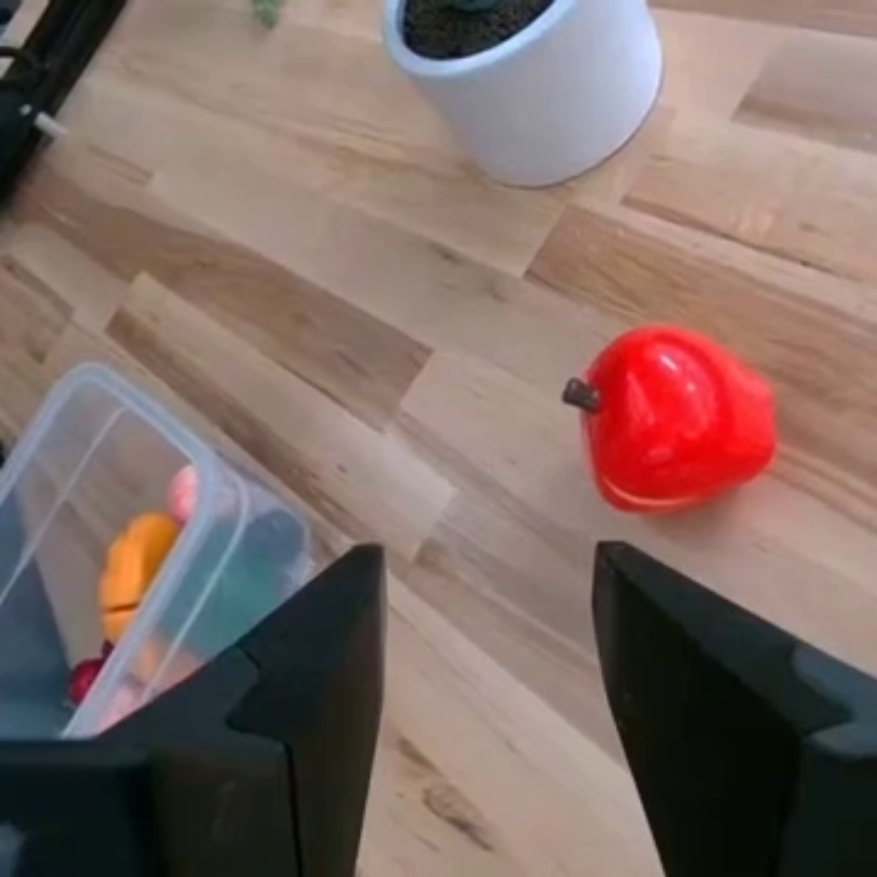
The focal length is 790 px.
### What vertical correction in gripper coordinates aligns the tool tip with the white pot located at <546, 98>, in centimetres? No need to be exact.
7 centimetres up.

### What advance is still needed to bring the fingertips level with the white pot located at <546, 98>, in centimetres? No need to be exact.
23 centimetres.

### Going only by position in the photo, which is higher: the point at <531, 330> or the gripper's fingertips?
The point at <531, 330>.

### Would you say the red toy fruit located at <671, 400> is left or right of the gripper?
Right.

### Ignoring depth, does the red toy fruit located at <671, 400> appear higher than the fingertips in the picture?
Yes.

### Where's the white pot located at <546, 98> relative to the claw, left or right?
Right.

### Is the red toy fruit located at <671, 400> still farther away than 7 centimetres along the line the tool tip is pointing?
Yes.

